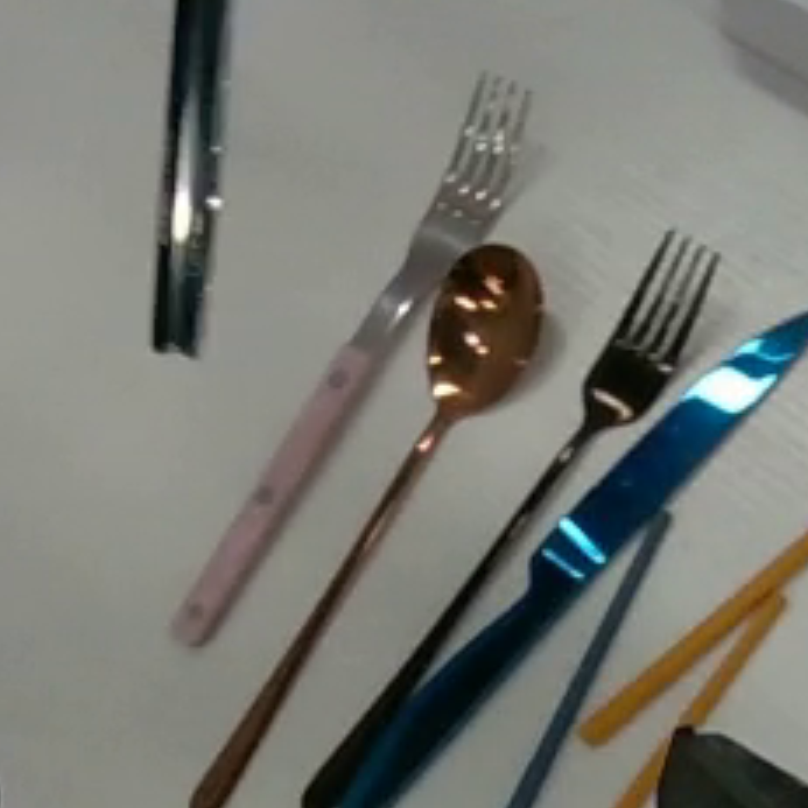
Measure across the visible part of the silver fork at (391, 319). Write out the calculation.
True size: about 21.3 cm
Edges: (212, 634), (522, 90)
Size in the image = sqrt((522 - 212)^2 + (634 - 90)^2) = 626 px
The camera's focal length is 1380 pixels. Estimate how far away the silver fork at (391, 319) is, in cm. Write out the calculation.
Distance = focal length * true size / size in the image = 1380 * 21.3 / 626 = 47.0 cm
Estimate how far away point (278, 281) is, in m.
0.491
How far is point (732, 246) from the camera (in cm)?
42.5
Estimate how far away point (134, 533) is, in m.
0.489
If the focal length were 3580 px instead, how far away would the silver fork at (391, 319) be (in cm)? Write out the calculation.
Distance = focal length * true size / size in the image = 3580 * 21.3 / 626 = 121.8 cm
